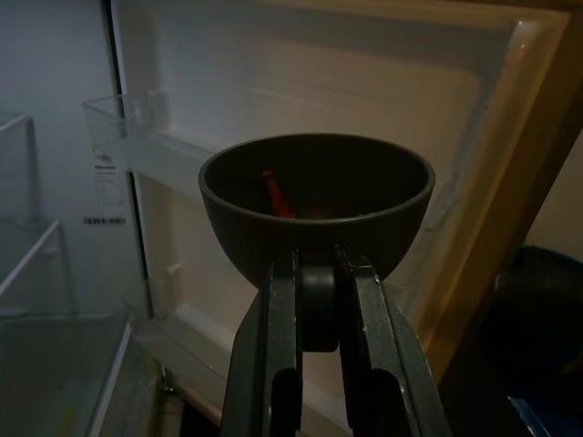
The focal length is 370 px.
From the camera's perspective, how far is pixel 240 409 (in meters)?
0.063

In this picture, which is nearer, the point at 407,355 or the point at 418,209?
the point at 407,355

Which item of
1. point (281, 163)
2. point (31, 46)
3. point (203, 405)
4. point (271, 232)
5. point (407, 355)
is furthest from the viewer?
point (203, 405)

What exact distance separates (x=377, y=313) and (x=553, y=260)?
3.221 ft

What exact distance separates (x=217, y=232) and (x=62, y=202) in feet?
1.797

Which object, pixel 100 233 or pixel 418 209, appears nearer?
pixel 418 209

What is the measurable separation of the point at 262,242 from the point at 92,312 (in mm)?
683

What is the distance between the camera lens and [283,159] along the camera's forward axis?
186 millimetres

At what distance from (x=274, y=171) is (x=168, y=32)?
38.1 cm

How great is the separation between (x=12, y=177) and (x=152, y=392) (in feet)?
1.609

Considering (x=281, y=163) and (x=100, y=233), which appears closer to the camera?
(x=281, y=163)

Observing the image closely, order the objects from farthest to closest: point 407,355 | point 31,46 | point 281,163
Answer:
point 31,46
point 281,163
point 407,355

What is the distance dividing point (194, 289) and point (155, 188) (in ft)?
0.665

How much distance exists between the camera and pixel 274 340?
0.071 meters

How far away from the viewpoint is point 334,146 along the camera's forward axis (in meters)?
0.180

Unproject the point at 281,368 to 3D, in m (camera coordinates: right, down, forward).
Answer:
(-0.002, 0.027, 0.066)

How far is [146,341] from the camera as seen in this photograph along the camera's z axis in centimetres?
70.8

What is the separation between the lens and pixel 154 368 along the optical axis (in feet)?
2.508

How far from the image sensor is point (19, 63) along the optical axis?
1.558 ft

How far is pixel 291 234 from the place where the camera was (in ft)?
0.356

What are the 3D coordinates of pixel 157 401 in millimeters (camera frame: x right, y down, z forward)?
(-291, 398, 784)

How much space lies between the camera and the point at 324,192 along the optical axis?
0.189 meters

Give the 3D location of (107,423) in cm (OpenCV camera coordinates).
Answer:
(-27.1, 30.3, 53.3)
